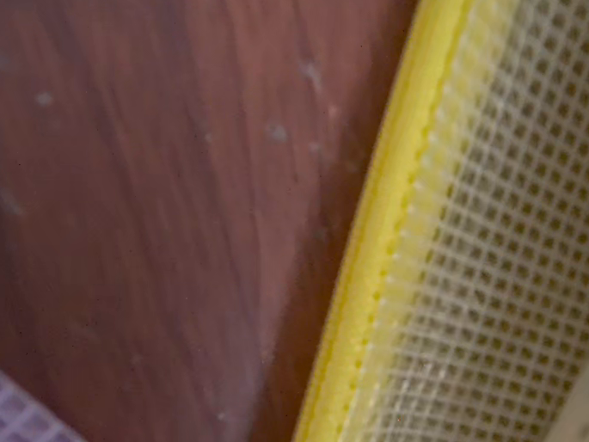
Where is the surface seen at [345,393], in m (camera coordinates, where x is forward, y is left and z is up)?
(0.076, -0.007, -0.022)

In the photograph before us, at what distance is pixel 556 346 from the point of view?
0.276 ft

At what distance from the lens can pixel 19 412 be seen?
0.227 ft

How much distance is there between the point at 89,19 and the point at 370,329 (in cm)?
4.5

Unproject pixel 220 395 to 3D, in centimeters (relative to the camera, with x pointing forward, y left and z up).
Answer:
(7.5, 0.9, -2.2)

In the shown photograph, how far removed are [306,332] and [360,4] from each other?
39 millimetres

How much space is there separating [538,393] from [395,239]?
0.035 metres

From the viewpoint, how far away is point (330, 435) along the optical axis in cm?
7.5

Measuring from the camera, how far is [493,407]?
82 millimetres

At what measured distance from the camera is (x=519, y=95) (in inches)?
3.05

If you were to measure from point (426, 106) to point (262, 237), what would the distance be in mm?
26

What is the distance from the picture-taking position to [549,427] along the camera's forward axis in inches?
3.36

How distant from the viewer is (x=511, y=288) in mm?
81

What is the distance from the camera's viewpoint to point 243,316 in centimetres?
7.6

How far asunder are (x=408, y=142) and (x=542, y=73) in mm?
21

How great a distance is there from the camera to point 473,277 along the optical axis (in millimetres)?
79

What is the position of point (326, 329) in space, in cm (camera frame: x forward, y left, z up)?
(7.8, -0.5, -1.4)
